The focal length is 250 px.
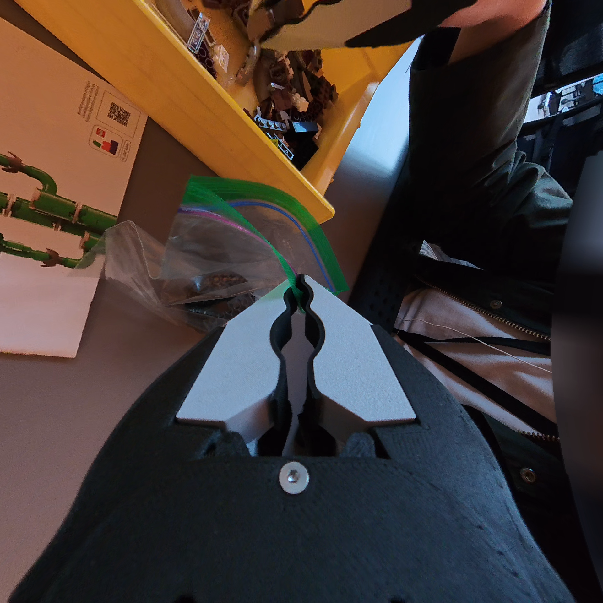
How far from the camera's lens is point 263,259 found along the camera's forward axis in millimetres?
137

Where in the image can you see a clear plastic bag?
[228,248]

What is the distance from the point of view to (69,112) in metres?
0.171

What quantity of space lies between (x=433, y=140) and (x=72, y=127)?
34.6cm

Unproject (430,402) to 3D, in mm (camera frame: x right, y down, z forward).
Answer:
(35, 27, 68)

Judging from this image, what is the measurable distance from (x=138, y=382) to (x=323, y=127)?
1.043ft

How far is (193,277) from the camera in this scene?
16.5cm

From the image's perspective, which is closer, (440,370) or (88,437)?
(88,437)

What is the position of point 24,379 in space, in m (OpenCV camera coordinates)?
(-0.185, 0.052, 0.169)

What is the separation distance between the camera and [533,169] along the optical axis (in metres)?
0.329

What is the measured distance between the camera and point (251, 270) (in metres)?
0.143

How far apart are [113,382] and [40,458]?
6.2 cm

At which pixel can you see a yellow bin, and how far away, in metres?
(182, 84), 0.143 metres

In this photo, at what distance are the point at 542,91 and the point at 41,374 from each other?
145.1 cm

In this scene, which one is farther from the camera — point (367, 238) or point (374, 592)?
point (367, 238)

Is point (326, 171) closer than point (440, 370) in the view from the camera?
Yes

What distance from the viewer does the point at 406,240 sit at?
392 mm

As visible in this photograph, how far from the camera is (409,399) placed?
0.227ft

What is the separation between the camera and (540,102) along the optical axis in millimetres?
1719
